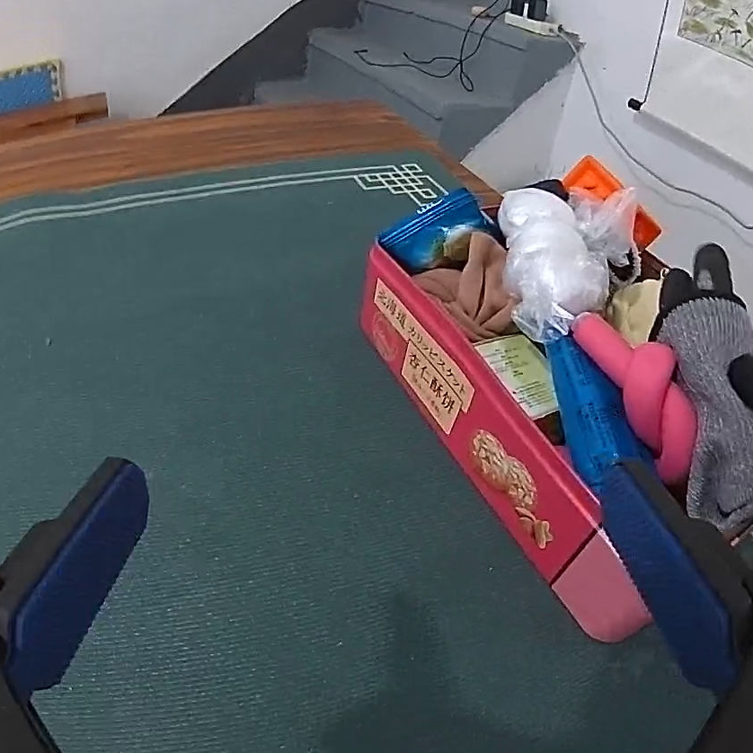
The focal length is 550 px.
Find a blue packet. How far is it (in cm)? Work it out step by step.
Position in the image: (432, 239)
Opposite edges: (398, 262), (483, 214)
Size in pixels = √((483 - 398)² + (262 - 214)²) = 98 px
Actual size ≈ 5.3 cm
Distance = focal length · actual size / size in pixels = 550 · 5.3 / 98 = 29.7 cm
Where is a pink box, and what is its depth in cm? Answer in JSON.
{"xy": [527, 478], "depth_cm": 21.6}
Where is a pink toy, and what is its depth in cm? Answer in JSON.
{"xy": [657, 409], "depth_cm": 19.3}
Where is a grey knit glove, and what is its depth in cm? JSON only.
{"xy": [736, 470], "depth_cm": 16.9}
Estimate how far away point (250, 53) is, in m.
1.892
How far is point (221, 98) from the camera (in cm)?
194.6
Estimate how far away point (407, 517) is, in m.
0.239
